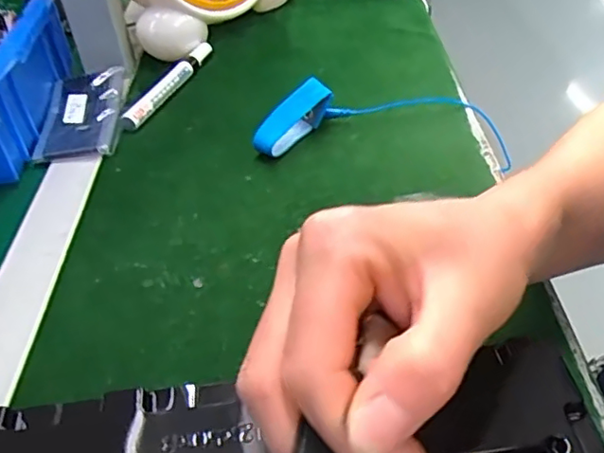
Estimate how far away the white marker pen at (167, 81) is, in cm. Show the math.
Edge pixels: (123, 128), (210, 44)
Actual size across the view ≈ 10.9 cm
Size in the image = √((210 - 123)² + (128 - 44)²) = 121 px
Focal length ≈ 590 px
Distance = focal length · actual size / size in the image = 590 · 10.9 / 121 = 53.1 cm
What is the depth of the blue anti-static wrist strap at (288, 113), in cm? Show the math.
Edge pixels: (258, 152), (328, 88)
Actual size across the view ≈ 7.3 cm
Size in the image = √((328 - 258)² + (152 - 88)²) = 95 px
Distance = focal length · actual size / size in the image = 590 · 7.3 / 95 = 45.3 cm
